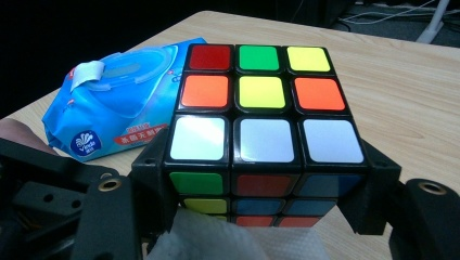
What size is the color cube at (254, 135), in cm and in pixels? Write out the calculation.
Physical size ~ 5.8 cm
Edges: (169, 135), (358, 135)
Size in pixels = 358 - 169 = 189 px
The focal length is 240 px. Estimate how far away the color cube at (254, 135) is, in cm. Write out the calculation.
Depth = focal length * physical size / size in pixels = 240 * 5.8 / 189 = 7.4 cm
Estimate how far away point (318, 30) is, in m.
0.414
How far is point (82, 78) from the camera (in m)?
0.260
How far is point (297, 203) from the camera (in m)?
0.084
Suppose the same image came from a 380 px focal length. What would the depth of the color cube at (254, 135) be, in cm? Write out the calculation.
Depth = focal length * physical size / size in pixels = 380 * 5.8 / 189 = 11.7 cm
